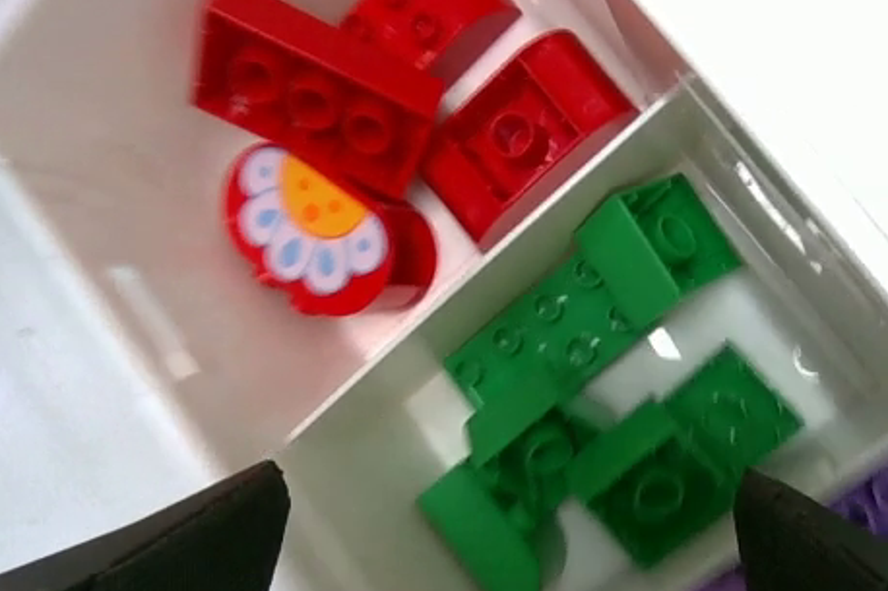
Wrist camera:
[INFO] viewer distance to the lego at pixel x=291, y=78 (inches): 8
